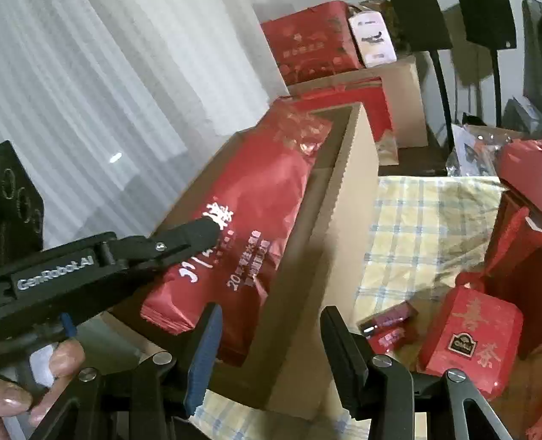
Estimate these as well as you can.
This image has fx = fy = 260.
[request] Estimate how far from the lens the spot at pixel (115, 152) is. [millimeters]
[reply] 429
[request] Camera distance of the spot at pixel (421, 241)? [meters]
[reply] 0.271
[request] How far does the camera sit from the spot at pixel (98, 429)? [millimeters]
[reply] 41
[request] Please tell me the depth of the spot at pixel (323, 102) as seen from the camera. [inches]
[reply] 24.3
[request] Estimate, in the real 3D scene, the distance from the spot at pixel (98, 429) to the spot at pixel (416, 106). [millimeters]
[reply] 806
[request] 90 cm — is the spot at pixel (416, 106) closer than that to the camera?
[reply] Yep
